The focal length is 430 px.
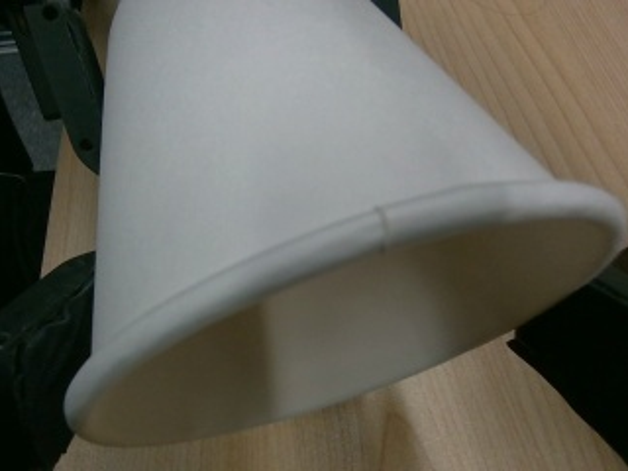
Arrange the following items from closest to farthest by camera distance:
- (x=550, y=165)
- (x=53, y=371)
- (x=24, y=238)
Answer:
(x=53, y=371) → (x=550, y=165) → (x=24, y=238)

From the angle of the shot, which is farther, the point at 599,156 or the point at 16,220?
the point at 16,220

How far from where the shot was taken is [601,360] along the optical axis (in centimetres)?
7.1

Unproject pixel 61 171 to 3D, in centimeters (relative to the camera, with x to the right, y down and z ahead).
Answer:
(-11.9, -3.0, 19.2)

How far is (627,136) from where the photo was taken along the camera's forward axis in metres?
0.214

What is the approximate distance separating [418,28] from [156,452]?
0.248m

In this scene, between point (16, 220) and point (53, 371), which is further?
point (16, 220)

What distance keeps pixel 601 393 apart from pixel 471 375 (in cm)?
9.0

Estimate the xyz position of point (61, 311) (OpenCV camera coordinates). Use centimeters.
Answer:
(-3.8, 1.2, 6.2)

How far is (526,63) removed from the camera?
236 millimetres

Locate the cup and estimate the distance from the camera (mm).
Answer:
[340,246], 40 mm

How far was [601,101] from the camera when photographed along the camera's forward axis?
22.5 cm

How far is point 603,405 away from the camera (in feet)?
0.241

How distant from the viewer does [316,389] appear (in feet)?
0.306

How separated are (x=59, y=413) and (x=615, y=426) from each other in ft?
0.286

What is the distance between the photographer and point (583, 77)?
233 mm

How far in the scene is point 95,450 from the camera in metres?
0.139

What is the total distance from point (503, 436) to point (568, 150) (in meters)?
0.136
